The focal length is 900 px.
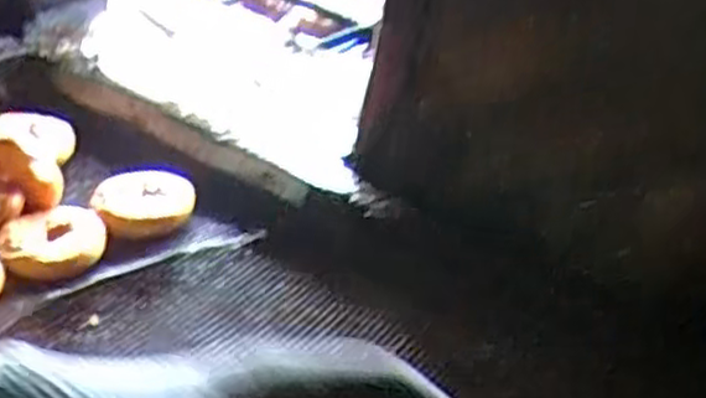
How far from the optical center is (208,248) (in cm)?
86.6

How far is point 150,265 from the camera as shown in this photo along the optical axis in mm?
848

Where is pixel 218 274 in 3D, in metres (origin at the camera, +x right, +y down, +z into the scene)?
(-0.133, 0.074, 0.877)

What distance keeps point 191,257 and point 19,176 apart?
0.203 m

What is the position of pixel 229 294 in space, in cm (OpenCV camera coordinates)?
(-12.4, 9.5, 88.7)

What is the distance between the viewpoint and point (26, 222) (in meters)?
0.862

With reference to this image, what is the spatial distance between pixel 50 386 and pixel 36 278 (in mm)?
569

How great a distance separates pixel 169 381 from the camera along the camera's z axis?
313 millimetres

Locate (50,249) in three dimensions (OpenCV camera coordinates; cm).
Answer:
(-29.7, 4.9, 85.5)

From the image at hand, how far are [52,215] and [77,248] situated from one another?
1.80 inches

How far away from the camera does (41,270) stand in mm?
833

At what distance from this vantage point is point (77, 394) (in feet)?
0.983

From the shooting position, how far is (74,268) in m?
0.837

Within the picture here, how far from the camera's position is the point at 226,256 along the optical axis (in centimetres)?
87.3

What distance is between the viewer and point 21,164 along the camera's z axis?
2.931ft
